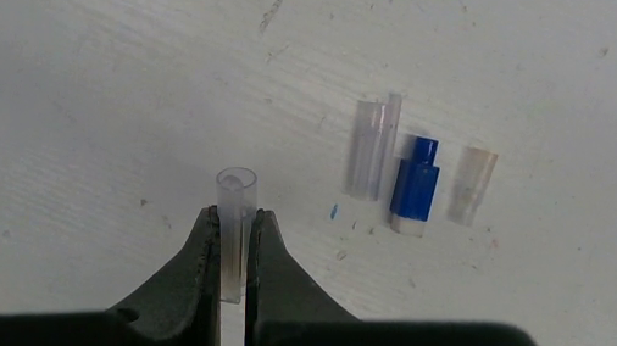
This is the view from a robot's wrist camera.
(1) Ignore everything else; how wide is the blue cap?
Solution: roughly 0.6 in
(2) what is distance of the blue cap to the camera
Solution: roughly 7.5 in
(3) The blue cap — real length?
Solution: roughly 1.3 in
